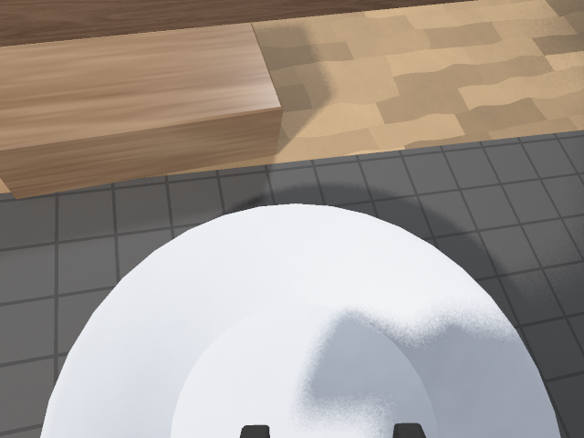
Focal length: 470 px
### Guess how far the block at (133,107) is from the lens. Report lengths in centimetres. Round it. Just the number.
20

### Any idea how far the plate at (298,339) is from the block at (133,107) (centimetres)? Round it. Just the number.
12

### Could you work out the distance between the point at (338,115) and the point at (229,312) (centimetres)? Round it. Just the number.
13

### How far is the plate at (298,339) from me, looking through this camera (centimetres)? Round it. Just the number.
20

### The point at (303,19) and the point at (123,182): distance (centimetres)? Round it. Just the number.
16

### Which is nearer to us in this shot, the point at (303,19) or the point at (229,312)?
point at (229,312)

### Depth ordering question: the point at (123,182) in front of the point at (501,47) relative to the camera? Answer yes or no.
yes

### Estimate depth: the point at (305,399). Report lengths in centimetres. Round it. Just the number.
19

